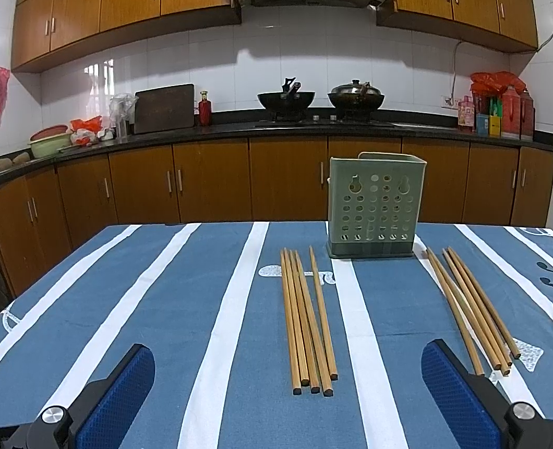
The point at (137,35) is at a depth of 67.5 in.
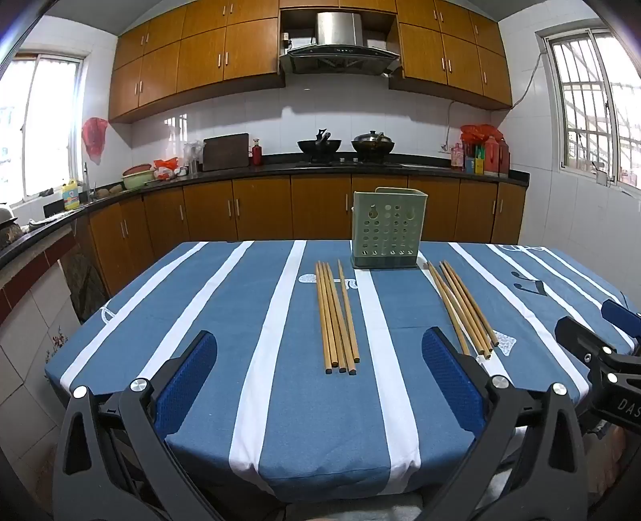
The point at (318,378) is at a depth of 9.1 in.
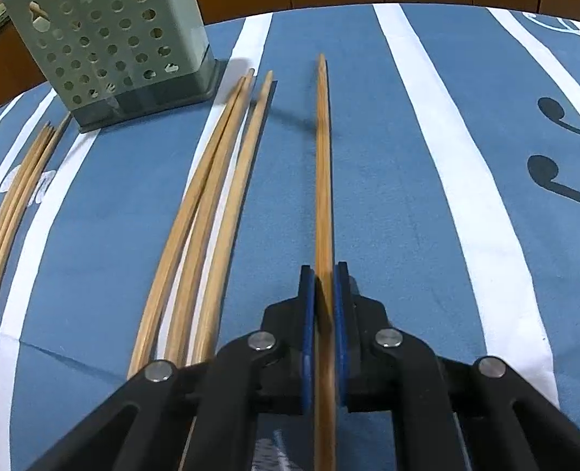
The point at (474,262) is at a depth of 4.9 in.
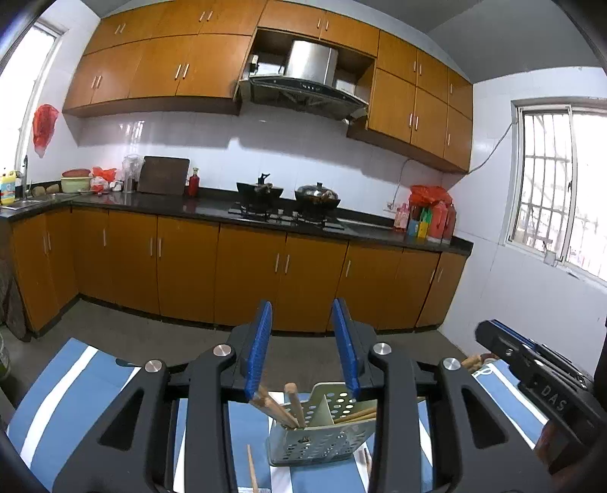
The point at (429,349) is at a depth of 60.6 in.
